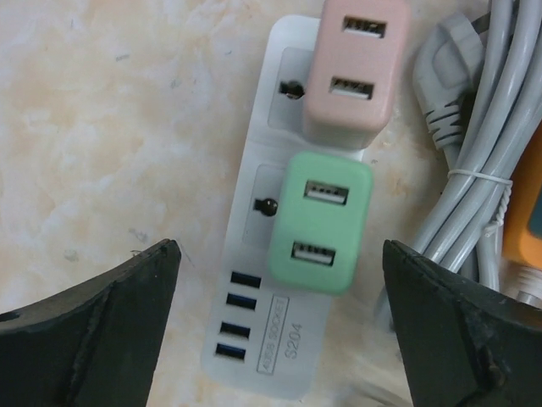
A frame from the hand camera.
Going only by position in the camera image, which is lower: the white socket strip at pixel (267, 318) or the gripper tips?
The white socket strip at pixel (267, 318).
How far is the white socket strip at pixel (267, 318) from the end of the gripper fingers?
Approximately 1.1 inches.
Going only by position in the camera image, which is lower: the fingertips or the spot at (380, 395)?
The spot at (380, 395).
